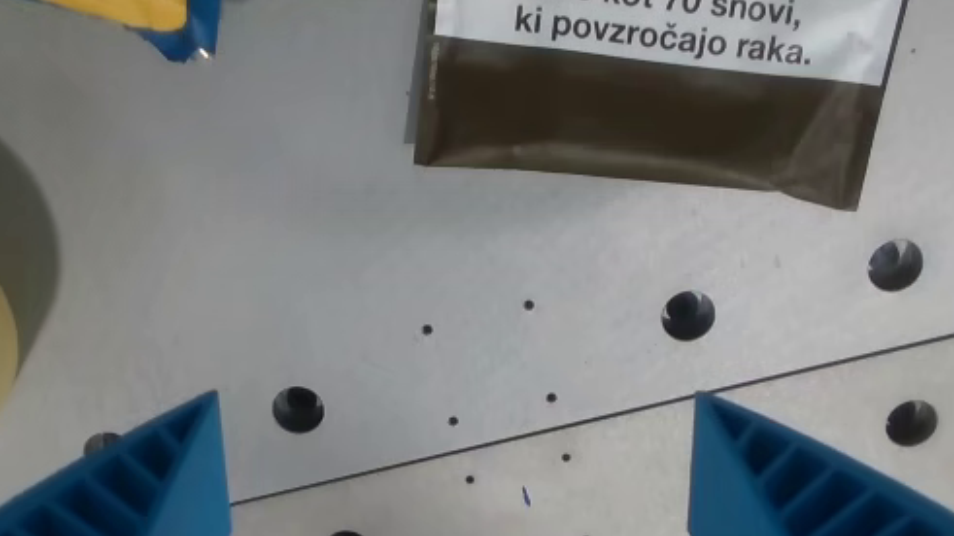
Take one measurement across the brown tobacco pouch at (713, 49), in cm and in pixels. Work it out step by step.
True span ≈ 14.4 cm
Edge pixels: (424, 20), (888, 68)
Span in the image = √((888 − 424)² + (68 − 20)²) = 466 px
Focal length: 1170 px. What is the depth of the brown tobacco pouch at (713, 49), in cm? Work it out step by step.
Distance from the camera = focal length × true span ÷ span in the image = 1170 × 14.4 ÷ 466 = 36.2 cm
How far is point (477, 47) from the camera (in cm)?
35.9
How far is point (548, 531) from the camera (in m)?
0.439
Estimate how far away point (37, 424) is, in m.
0.417
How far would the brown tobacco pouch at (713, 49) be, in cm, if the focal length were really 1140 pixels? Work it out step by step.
Distance from the camera = focal length × true span ÷ span in the image = 1140 × 14.4 ÷ 466 = 35.2 cm
